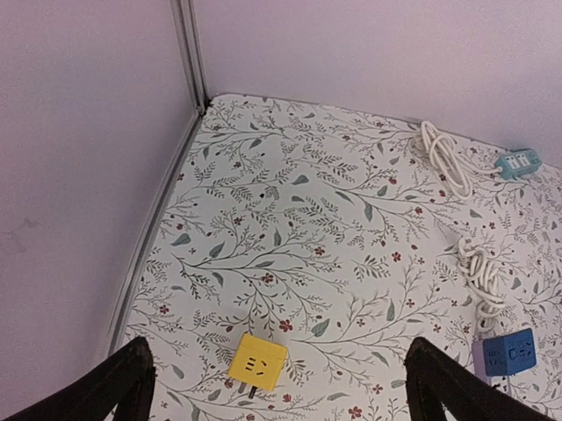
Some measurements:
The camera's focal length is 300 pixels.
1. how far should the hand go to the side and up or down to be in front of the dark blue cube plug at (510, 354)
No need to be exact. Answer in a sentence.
The planar move that aligns the end effector with the dark blue cube plug at (510, 354) is 314 millimeters to the right and 217 millimeters down.
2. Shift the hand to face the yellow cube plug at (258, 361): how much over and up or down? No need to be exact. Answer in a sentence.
Pointing the fingers straight at the yellow cube plug at (258, 361) calls for a shift of 24 millimeters to the left and 217 millimeters down.
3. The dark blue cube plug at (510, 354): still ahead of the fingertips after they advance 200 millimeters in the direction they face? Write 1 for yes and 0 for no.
0
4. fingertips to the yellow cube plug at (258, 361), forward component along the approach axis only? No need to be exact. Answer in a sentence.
Along where the gripper points, the separation between its tips and the yellow cube plug at (258, 361) is 153 millimeters.
